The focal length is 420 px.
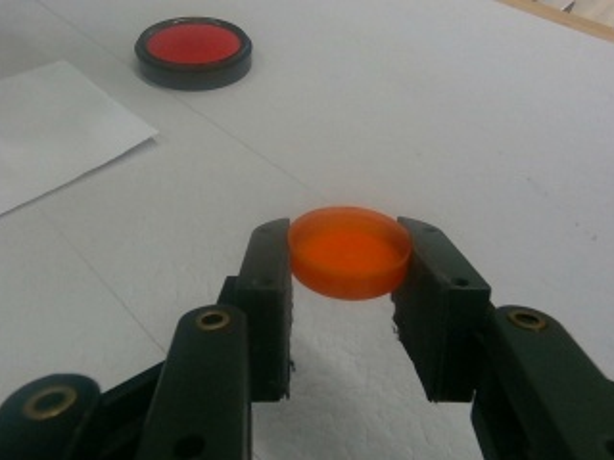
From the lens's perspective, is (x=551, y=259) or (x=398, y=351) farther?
(x=551, y=259)

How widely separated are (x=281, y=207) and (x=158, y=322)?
2.74 inches

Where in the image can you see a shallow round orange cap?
(348, 252)

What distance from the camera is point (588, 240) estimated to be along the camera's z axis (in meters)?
0.183

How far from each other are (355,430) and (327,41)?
0.253 m

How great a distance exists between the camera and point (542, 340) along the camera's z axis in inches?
2.49

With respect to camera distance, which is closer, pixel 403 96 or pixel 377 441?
pixel 377 441

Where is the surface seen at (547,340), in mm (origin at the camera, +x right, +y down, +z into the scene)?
(37, 17, 63)

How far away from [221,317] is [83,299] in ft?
0.332

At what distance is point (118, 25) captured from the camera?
0.282 meters

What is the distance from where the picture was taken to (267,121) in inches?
8.76

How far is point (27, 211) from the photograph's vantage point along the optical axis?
171 millimetres

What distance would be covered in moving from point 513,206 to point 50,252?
19.8 cm

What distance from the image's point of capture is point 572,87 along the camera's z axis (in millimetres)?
271

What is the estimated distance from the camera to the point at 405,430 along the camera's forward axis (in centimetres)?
12.6

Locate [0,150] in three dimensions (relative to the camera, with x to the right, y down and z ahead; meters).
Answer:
(-0.143, -0.037, 0.193)

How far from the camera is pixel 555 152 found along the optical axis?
0.733 feet

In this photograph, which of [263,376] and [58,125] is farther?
[58,125]
